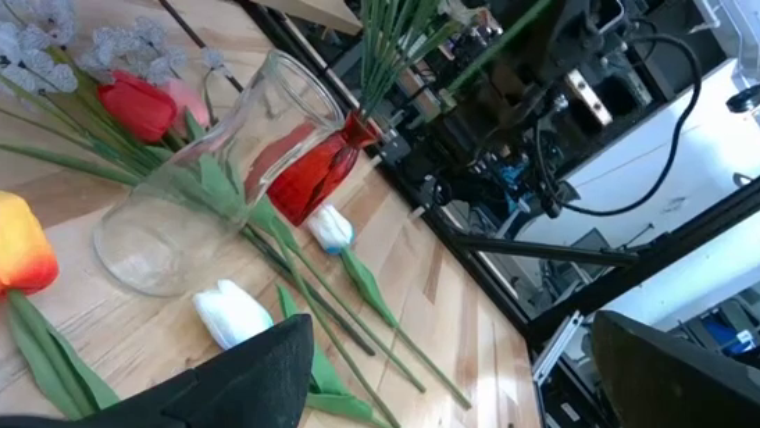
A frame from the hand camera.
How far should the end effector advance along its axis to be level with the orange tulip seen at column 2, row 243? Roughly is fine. about 70 millimetres
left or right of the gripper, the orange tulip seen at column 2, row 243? left
